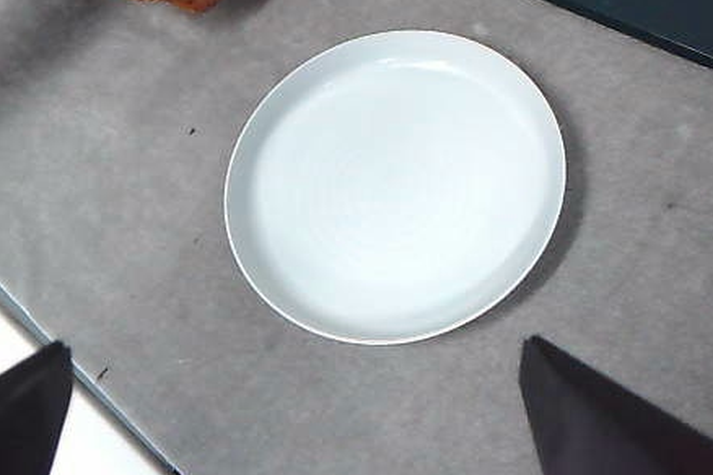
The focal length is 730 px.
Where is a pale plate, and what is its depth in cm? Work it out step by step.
Position in the image: (396, 184)
Edge pixels: (225, 187), (565, 187)
Size in pixels = 565 - 225 = 340 px
Physical size ≈ 18.5 cm
Distance from the camera = focal length * physical size / size in pixels = 730 * 18.5 / 340 = 39.7 cm
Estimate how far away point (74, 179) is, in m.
0.488
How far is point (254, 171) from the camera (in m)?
0.433
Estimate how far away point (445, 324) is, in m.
0.356
